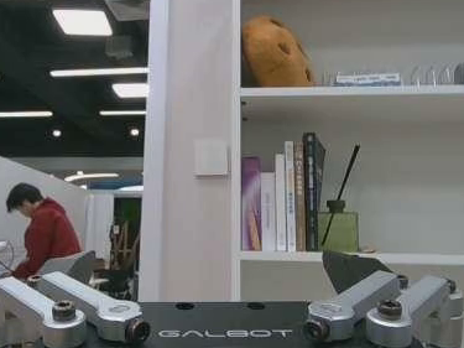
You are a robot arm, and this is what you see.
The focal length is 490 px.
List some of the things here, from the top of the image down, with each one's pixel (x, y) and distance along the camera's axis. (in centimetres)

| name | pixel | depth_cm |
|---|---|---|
| brown spotted plush toy | [275, 57] | 106.2 |
| book | [381, 78] | 111.0 |
| book | [314, 151] | 106.5 |
| book | [250, 166] | 108.0 |
| book | [280, 182] | 105.8 |
| book | [290, 201] | 104.6 |
| book | [301, 217] | 103.6 |
| book | [267, 218] | 105.1 |
| green glass bottle | [338, 229] | 108.1 |

